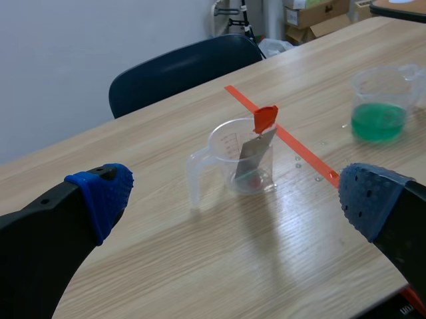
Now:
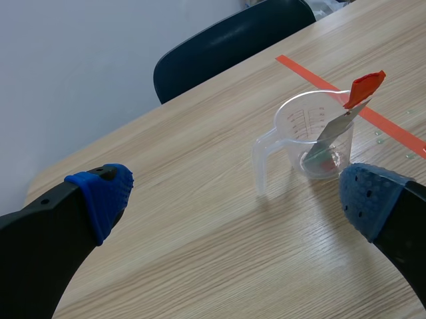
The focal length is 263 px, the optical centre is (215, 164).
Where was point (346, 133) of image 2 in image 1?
[266, 156]
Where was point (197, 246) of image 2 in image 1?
[130, 252]
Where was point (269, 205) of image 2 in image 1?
[200, 217]
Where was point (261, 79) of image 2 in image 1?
[210, 104]
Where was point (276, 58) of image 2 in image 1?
[225, 87]
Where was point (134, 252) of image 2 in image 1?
hidden
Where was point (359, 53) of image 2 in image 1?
[293, 91]
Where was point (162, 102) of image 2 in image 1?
[115, 117]
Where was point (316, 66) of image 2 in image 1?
[257, 98]
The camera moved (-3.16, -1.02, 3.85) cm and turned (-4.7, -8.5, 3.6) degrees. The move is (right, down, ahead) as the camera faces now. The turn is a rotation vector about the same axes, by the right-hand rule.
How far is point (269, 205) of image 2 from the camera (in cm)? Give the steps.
Match in image 1: (200, 217)
Lens distortion: small
Corrected for the turn = (200, 217) rotated by (4.7, 8.5, -3.6) degrees = (242, 195)
Shift in x = 242 − 269 = -27 px
Pixels from centre = 242 − 215 = 27 px
Depth = (focal length × move right − pixels from centre × move ahead) / shift = (263 × (-3.16) − 27 × 3.85) / (-27) = (-831.08 − 103.95) / (-27) = -935.03 / (-27) = 34.6 cm
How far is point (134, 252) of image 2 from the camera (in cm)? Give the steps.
Match in image 1: hidden, so can't triangulate
Depth ≈ 37.6 cm
